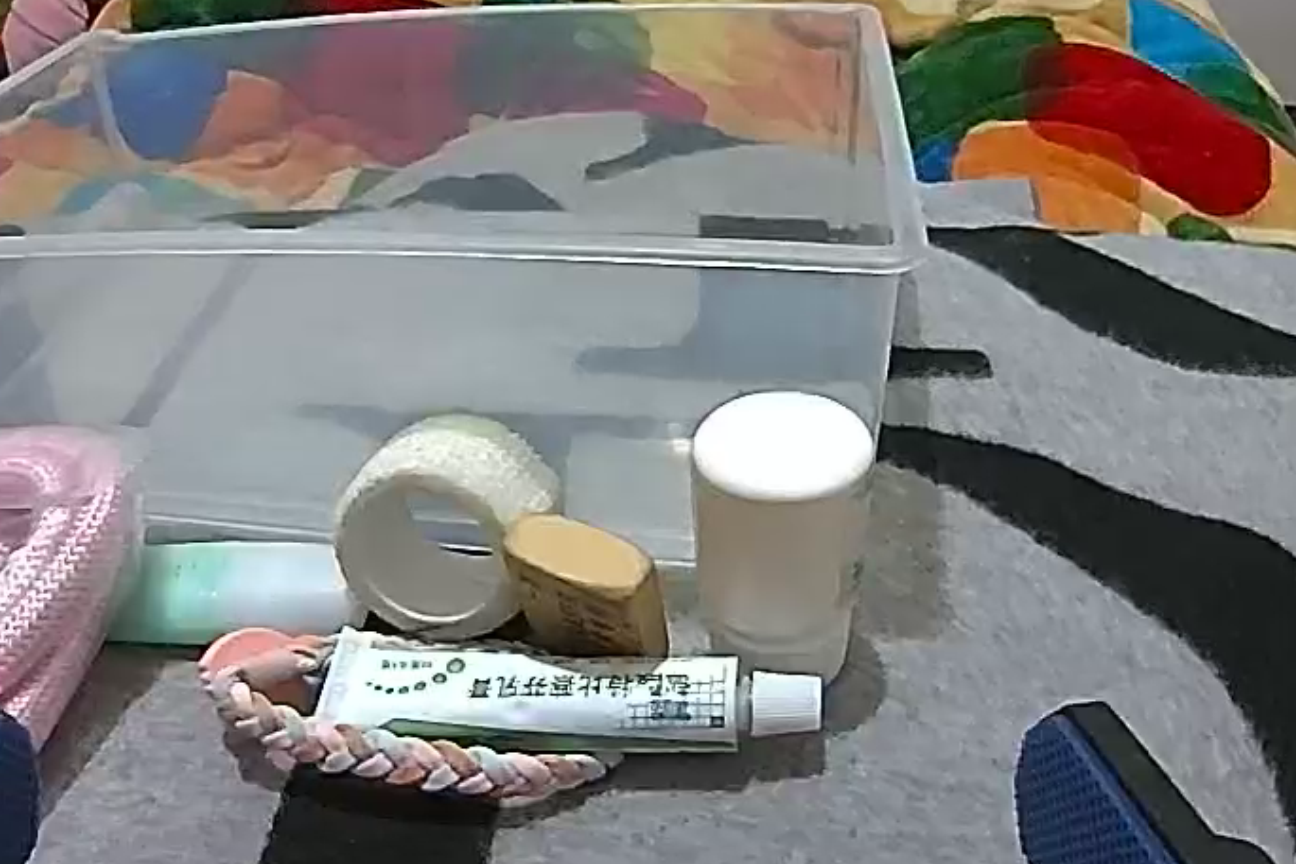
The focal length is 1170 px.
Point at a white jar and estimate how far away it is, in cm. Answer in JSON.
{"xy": [782, 528], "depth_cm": 17.4}
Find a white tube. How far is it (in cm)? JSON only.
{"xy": [545, 698], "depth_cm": 18.4}
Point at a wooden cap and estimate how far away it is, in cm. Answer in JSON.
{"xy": [589, 566], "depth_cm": 17.9}
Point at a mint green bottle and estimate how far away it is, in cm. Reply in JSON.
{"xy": [224, 594], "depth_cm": 22.0}
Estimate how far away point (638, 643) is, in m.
0.19
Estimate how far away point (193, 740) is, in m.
0.20
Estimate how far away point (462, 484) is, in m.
0.20
